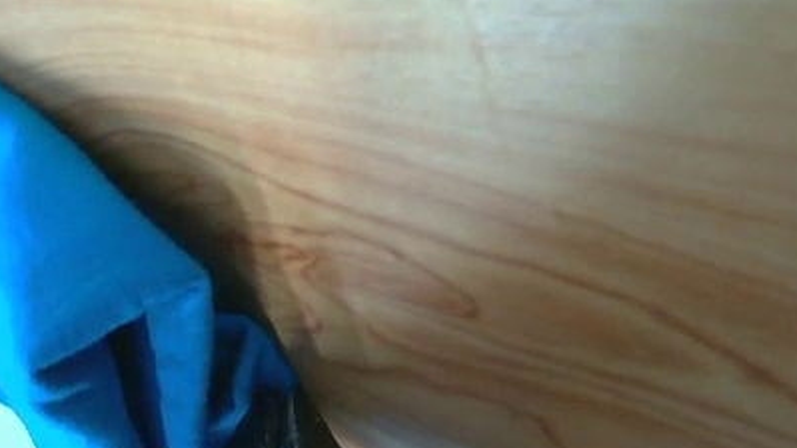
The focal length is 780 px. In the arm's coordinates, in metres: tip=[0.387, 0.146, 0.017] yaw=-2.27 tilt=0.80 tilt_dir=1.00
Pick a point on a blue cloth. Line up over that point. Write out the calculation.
Blue cloth: at (44, 281)
Where the gripper would land: (289, 401)
Gap right in the image ≈ -0.030 m
Gap up in the image ≈ 0.034 m
Image right, in the arm's axes = (cos(yaw), sin(yaw)) = (cos(-2.27), sin(-2.27)) = (-0.644, -0.765)
Image up, in the arm's axes = (-sin(yaw), cos(yaw)) = (0.765, -0.644)
Move = gap right · image right + gap up · image up = -0.030 · (-0.644, -0.765) + 0.034 · (0.765, -0.644) = (0.045, 0.001) m
New position = tip + move = (0.387, 0.146) + (0.045, 0.001) = (0.432, 0.147) m
Distance to move = √(0.045² + 0.001²) = 0.045 m
Lined up before moving (within 0.02 m)? 0.045 ≥ 0.02, so no
